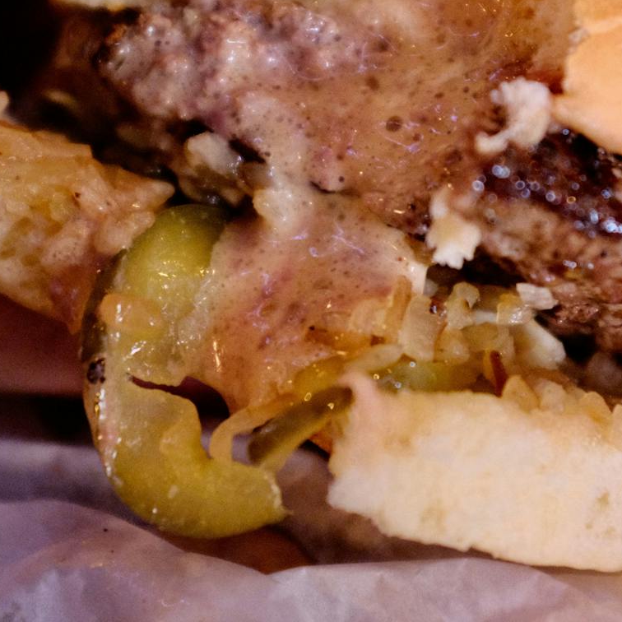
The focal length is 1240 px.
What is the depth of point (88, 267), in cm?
15.4
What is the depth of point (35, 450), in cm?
18.3
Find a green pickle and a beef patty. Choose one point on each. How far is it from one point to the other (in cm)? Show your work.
Green pickle: at (161, 416), depth ~ 14.7 cm
Beef patty: at (419, 150), depth ~ 15.1 cm
Offset in the image plane ~ 4.4 cm
Depth offset = 15.1 - 14.7 = 0.4 cm
Total distance = sqrt(offset in the image plane**2 + depth offset**2) = sqrt(4.4**2 + 0.4**2) = 4.4 cm
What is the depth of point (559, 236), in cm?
14.6
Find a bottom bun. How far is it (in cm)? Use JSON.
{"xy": [536, 475], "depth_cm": 14.4}
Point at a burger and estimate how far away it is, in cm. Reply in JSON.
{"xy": [401, 204], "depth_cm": 15.2}
